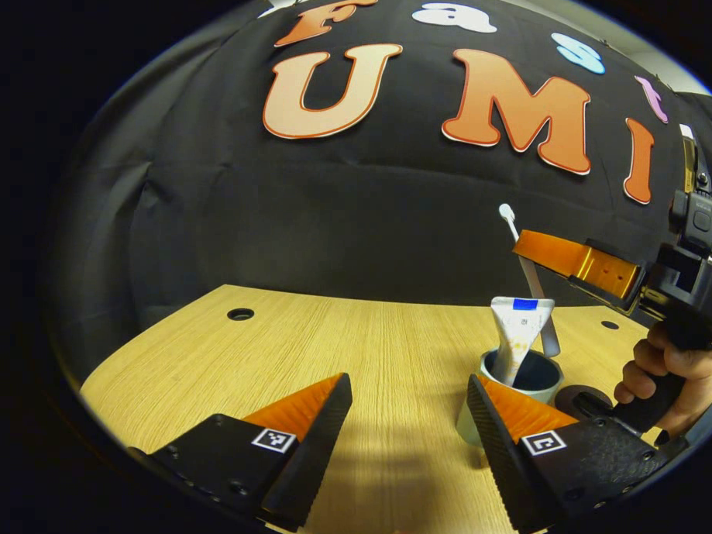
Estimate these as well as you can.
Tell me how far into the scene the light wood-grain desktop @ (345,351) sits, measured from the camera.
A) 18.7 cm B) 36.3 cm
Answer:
B
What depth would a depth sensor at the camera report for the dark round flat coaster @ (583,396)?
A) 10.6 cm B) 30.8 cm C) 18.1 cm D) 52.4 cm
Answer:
C
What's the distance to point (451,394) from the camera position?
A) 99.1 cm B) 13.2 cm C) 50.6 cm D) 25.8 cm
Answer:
D
